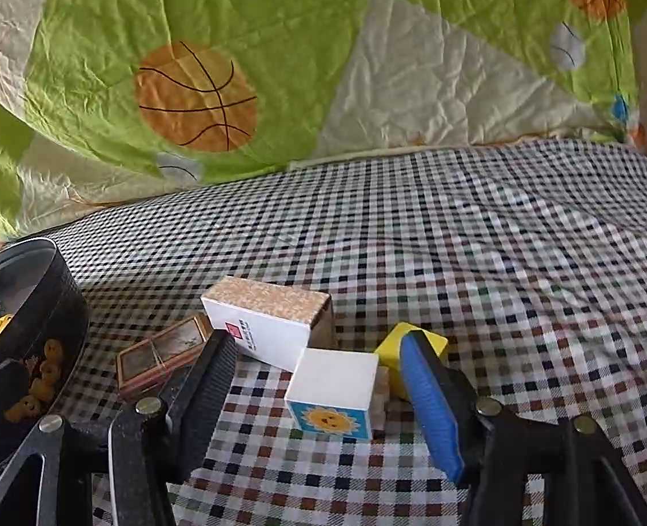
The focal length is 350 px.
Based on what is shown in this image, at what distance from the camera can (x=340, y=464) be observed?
14.6cm

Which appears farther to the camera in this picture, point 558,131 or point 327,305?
point 558,131

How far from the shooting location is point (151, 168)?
0.455 m

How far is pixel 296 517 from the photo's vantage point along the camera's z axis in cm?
12.6

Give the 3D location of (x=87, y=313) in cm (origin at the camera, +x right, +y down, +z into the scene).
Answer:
(-21.6, 4.9, 26.8)

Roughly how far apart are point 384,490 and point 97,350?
234 mm

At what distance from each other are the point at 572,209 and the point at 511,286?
13.2 cm

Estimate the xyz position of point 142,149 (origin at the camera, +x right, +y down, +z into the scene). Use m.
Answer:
(-0.254, -0.157, 0.427)

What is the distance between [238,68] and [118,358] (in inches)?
13.12

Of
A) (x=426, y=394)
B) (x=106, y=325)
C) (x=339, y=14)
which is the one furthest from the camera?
(x=339, y=14)

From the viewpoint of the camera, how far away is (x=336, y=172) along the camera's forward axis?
427 millimetres

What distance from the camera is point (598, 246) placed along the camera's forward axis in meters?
0.223

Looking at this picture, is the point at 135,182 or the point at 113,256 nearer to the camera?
the point at 113,256

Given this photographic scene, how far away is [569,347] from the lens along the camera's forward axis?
0.533 feet

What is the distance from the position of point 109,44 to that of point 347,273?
1.338ft

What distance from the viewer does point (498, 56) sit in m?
0.333

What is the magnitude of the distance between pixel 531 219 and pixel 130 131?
0.485 metres

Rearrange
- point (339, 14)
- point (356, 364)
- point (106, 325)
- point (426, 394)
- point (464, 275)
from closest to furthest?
1. point (426, 394)
2. point (356, 364)
3. point (464, 275)
4. point (106, 325)
5. point (339, 14)

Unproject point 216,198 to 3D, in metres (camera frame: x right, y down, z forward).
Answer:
(-0.139, -0.083, 0.436)

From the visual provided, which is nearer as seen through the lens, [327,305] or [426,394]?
[426,394]

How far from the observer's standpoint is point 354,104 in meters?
0.388

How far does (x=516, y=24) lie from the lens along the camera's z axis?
30.5 cm

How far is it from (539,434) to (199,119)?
0.445 meters
